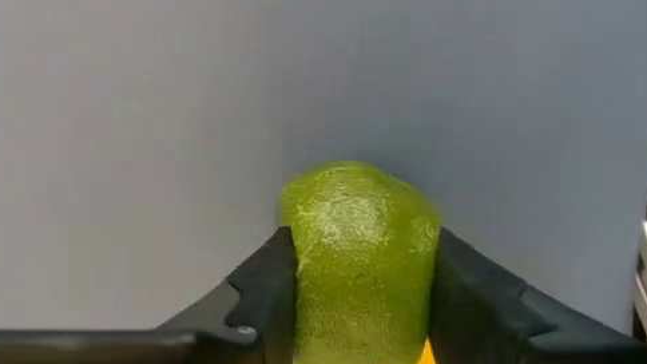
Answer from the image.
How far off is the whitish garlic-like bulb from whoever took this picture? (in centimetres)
no whitish garlic-like bulb visible

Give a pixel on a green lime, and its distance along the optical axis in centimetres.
<360, 265>, 9.1 cm

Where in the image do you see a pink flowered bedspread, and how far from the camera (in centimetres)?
pink flowered bedspread not found

